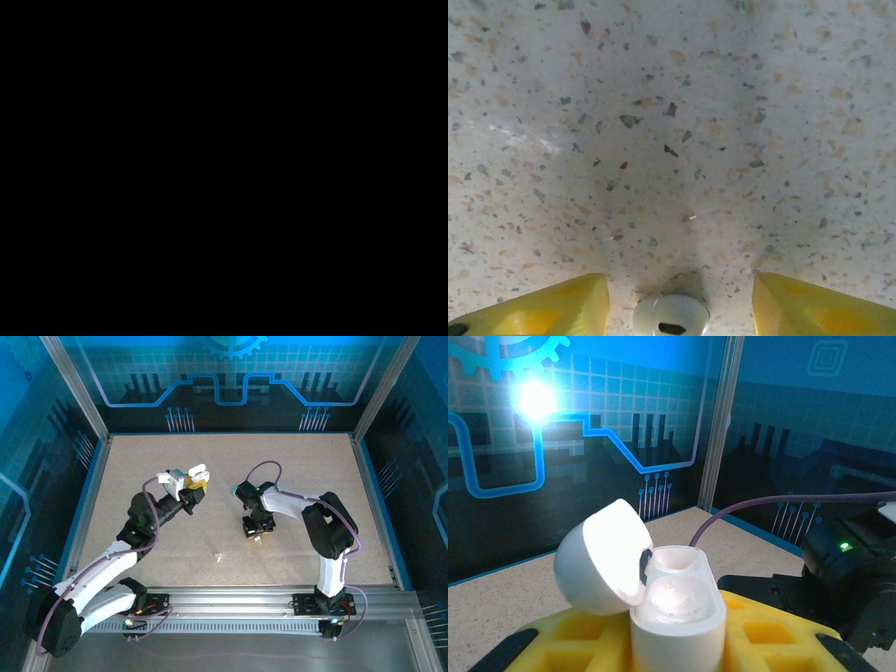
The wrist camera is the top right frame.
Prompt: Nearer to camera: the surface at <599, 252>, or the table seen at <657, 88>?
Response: The table seen at <657, 88>.

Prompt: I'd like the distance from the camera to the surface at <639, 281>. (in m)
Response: Approx. 0.100m.

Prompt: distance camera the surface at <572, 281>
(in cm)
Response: Approx. 8.4cm.

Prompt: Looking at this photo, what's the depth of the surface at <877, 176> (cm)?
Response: Approx. 7.9cm.

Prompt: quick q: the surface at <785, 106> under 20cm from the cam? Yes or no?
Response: Yes.

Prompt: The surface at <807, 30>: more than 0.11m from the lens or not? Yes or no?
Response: No.

